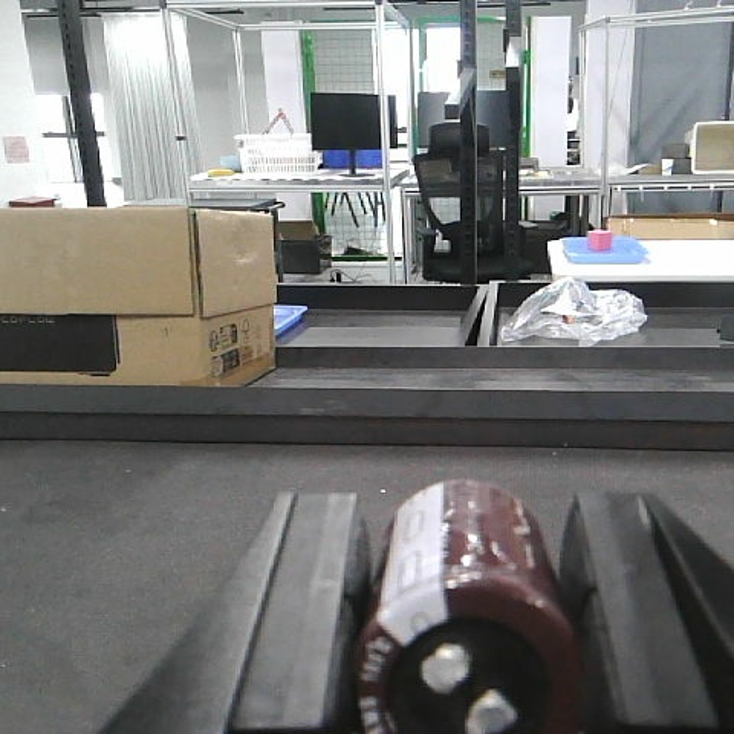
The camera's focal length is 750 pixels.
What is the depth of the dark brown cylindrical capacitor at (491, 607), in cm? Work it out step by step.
Physical size ~ 2.2 cm
Edge pixels: (372, 607), (561, 607)
Size in pixels = 561 - 372 = 189 px
Distance from the camera = focal length * physical size / size in pixels = 750 * 2.2 / 189 = 8.7 cm
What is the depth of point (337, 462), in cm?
89.4
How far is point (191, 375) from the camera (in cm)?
96.3
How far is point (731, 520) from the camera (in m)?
0.750
